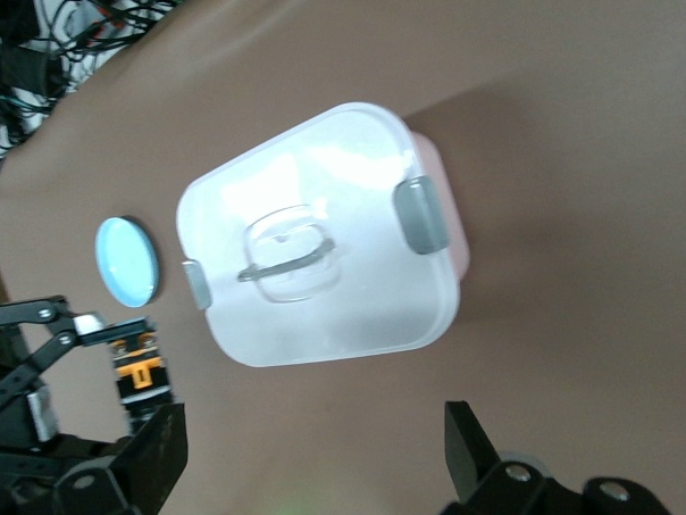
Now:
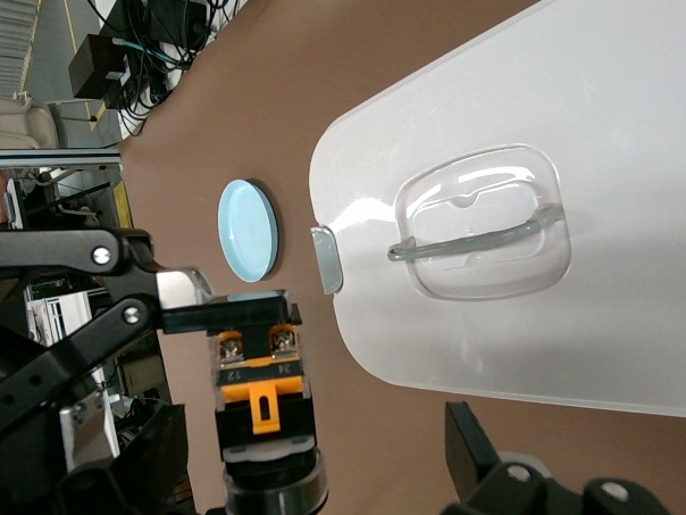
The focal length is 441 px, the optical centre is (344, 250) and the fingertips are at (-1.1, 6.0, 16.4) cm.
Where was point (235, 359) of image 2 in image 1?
[123, 354]
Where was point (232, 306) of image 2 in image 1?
[118, 328]
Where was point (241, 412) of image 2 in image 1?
[129, 379]
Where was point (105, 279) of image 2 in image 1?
[46, 324]
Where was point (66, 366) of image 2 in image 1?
[32, 370]
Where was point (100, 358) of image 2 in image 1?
[50, 364]
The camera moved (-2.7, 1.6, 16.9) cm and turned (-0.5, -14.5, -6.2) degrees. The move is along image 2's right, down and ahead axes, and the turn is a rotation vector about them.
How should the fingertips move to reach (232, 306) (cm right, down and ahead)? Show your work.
Match in image 1: (118, 328)
Lens distortion: small
Without the rotation = (118, 328) rotated by (0.5, 14.5, 6.2) degrees = (239, 300)
Disparity in x = 239 - 232 = 7 px, too small to triangulate
Depth ≈ 17.4 cm
Right of the camera = (x - centre x) * depth / focal length = (232 - 344) * 17.4 / 441 = -4.4 cm
Down from the camera = (y - centre y) * depth / focal length = (306 - 250) * 17.4 / 441 = 2.2 cm
From the fingertips = (right, down, depth) - fingertips = (-4.4, 2.2, 17.4) - (-1.1, 6.0, 16.4) = (-3.3, -3.8, 1.0) cm
If I closed now, would that point be between the fingertips? no
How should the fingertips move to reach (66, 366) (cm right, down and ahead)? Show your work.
Match in image 1: (32, 370)
Lens distortion: small
Without the rotation = (32, 370) rotated by (0.5, 14.5, 6.2) degrees = (168, 326)
Disparity in x = 168 - 66 = 102 px
Pixels from centre = 168 - 344 = -176 px
Depth = (focal length * move right - pixels from centre * move ahead) / disparity = (441 * (-2.7) - (-176) * 16.9) / 102 = (-1190.7 - (-2974.4)) / 102 = 1783.7 / 102 = 17.5 cm
Right of the camera ≈ -11.2 cm
Down from the camera ≈ 4.7 cm
From the fingertips = (right, down, depth) - fingertips = (-11.2, 4.7, 17.5) - (-1.1, 6.0, 16.4) = (-10.1, -1.3, 1.1) cm
If I closed now, would that point be between the fingertips? no
